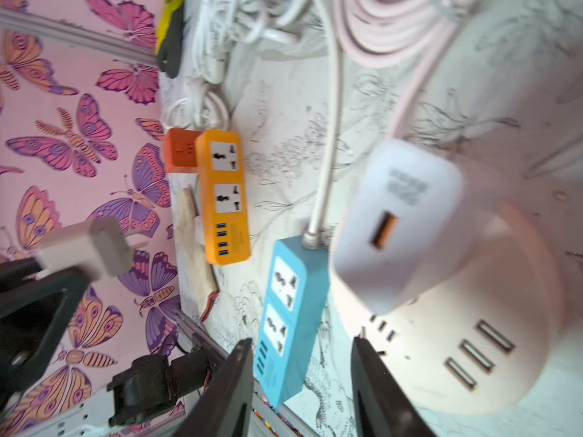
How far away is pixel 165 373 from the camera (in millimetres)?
434

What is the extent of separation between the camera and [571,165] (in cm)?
9.3

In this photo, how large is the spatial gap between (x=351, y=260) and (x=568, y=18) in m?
0.12

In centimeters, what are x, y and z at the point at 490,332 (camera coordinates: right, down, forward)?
(8.1, 4.3, 9.7)

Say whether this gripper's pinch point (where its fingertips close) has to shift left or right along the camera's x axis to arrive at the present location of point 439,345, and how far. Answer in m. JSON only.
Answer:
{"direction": "right", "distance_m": 0.066}

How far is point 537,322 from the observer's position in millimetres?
86

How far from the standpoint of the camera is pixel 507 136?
0.355 ft

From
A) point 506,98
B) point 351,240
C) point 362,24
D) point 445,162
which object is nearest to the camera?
point 445,162

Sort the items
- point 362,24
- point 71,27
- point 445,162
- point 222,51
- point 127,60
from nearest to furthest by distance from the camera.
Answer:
point 445,162 < point 362,24 < point 222,51 < point 71,27 < point 127,60

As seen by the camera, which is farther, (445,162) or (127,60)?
(127,60)

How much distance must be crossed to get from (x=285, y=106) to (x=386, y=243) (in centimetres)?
20.7

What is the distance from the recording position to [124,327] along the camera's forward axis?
69.9 centimetres

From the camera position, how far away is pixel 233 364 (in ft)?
0.27

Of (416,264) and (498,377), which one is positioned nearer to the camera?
(416,264)

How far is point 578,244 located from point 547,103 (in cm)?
5.5

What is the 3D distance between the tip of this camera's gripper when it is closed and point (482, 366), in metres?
0.08

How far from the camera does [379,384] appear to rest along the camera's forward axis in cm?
7.1

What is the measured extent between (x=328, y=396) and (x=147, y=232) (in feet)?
2.31

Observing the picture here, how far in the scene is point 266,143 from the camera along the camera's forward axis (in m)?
0.28

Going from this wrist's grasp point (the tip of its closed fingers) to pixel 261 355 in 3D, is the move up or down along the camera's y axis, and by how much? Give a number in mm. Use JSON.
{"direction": "down", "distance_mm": 87}

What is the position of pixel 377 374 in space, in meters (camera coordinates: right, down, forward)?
(0.026, 0.044, 0.074)

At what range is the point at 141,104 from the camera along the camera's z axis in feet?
2.50

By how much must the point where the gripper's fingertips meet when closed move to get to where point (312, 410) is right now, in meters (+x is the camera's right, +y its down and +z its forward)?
(0.017, 0.131, 0.154)

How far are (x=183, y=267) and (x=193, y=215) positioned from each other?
0.21 meters

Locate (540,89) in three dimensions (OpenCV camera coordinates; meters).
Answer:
(0.105, -0.051, 0.098)

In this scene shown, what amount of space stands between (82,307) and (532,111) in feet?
2.88
